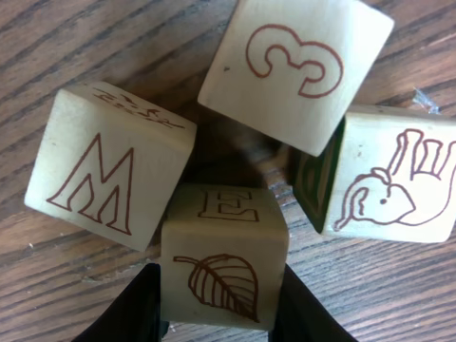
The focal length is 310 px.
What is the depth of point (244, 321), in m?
0.08
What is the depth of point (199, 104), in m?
0.09
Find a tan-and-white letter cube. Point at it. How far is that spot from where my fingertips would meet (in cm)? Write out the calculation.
Where the fingertips would meet: pixel (206, 281), depth ≈ 9.5 cm
Tan-and-white letter cube: pixel (116, 147), depth ≈ 6.6 cm
Ahead = object depth − fingertip depth = 6.6 − 9.5 = -2.9 cm
Right of the fingertips ≈ -1.9 cm
Down from the fingertips ≈ -3.9 cm
Straight-line distance = √(ahead² + right² + down²) = √((-2.9)² + (-1.9)² + (-3.9)²) = 5.2 cm
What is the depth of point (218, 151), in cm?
9.7
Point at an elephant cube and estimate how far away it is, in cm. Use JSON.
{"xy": [380, 189], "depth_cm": 6.9}
